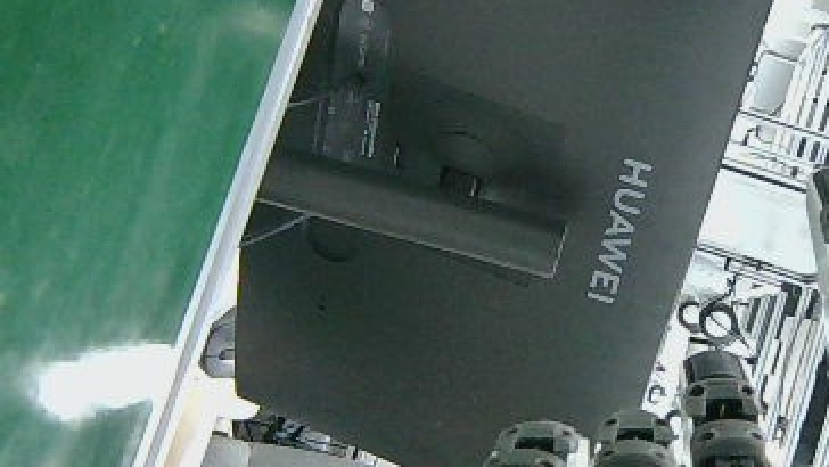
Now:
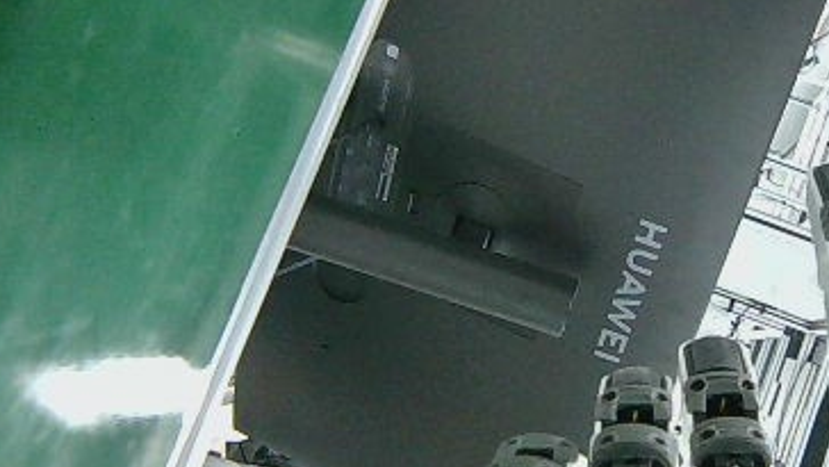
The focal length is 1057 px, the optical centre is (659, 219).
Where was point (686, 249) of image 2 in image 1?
[672, 186]
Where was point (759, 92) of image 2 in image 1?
[734, 23]
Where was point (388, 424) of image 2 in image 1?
[389, 380]
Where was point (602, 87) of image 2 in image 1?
[578, 28]
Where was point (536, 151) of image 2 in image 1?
[517, 97]
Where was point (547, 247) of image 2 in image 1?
[534, 192]
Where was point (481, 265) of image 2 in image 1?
[470, 213]
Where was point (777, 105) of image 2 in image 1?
[754, 33]
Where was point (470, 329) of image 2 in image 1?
[463, 279]
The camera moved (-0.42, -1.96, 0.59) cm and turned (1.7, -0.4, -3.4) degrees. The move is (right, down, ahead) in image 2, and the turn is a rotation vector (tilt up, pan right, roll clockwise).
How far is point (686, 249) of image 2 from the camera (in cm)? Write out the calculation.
Same point in image 1: (672, 186)
Lens distortion: small
Without the rotation = (672, 186) rotated by (-1.7, 0.4, 3.4) degrees = (680, 218)
Parallax in y = 218 − 249 = -31 px
Pixels from centre = 218 − 219 = -1 px
Depth = (focal length × move down − pixels from centre × move ahead) / parallax = (1057 × (-1.96) − (-1) × 0.59) / (-31) = (-2071.72 − (-0.59)) / (-31) = -2071.13 / (-31) = 66.8 cm
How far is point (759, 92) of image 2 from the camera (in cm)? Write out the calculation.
Same point in image 1: (734, 23)
Lens distortion: small
Without the rotation = (734, 23) rotated by (-1.7, 0.4, 3.4) degrees = (752, 60)
Parallax in y = 60 − 92 = -32 px
Pixels from centre = 60 − 219 = -159 px
Depth = (focal length × move down − pixels from centre × move ahead) / parallax = (1057 × (-1.96) − (-159) × 0.59) / (-32) = (-2071.72 − (-93.81)) / (-32) = -1977.91 / (-32) = 61.8 cm
